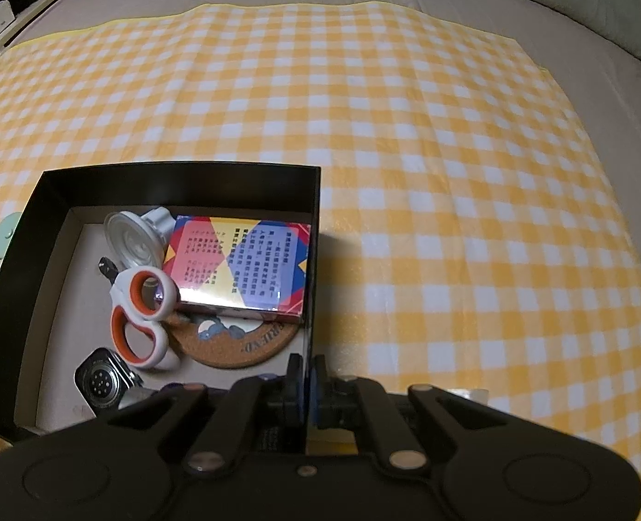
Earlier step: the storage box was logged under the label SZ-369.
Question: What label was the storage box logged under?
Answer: SZ-369

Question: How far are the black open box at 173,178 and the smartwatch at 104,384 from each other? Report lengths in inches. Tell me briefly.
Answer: I get 5.4 inches.

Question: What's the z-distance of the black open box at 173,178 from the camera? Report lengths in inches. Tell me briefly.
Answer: It's roughly 7.7 inches from the lens.

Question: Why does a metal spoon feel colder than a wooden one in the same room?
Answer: Metal conducts heat away from your hand faster than wood does.

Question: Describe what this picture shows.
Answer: A black gripper is at the edge of an open black box of small items that sits on a yellow and white checked cloth.

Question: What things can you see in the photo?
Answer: There is an open box holding scissors, a watch, a round brown coaster, a colourful small box and a white round-ended object, all on a checked cloth, with a black gripper in front.

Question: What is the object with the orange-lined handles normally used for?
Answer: Cutting things like paper

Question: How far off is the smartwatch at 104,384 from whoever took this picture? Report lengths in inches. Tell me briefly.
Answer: It's roughly 6.9 inches from the lens.

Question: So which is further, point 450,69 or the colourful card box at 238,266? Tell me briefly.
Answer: Point 450,69 is the more distant one.

